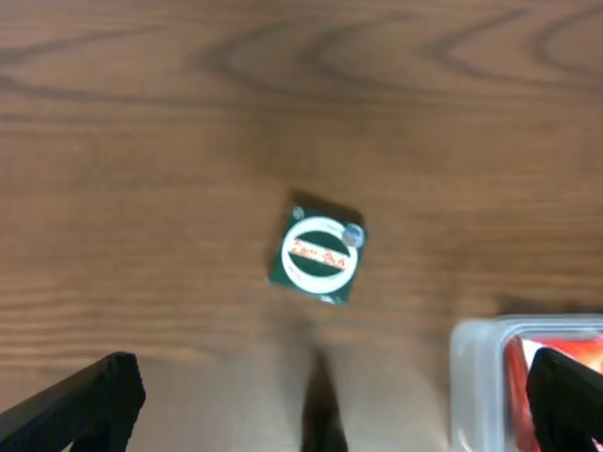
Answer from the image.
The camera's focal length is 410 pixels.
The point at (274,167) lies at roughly 35 cm from the camera.
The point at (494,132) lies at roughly 35 cm from the camera.
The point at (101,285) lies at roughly 34 cm from the camera.
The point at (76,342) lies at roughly 33 cm from the camera.
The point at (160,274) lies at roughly 34 cm from the camera.
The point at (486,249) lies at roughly 33 cm from the camera.
